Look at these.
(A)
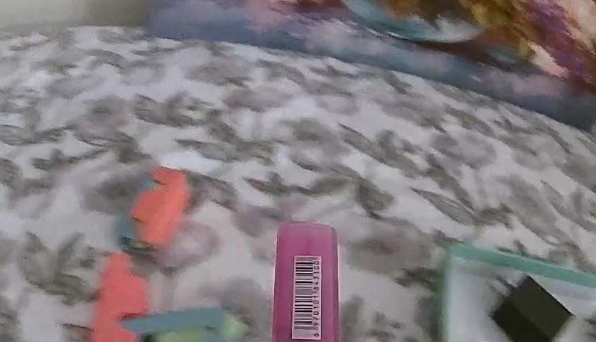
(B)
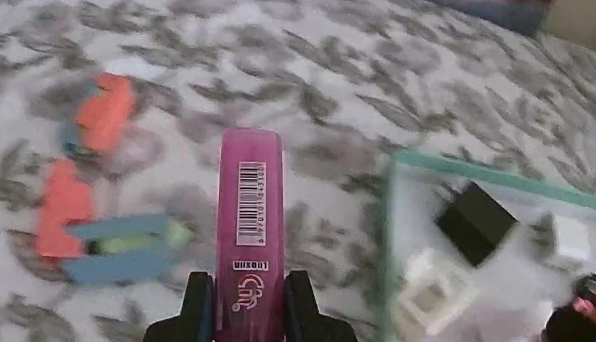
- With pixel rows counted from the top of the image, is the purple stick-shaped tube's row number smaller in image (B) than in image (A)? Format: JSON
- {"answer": "yes"}
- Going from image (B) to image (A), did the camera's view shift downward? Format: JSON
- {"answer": "no"}
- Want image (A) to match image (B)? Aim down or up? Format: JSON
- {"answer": "down"}
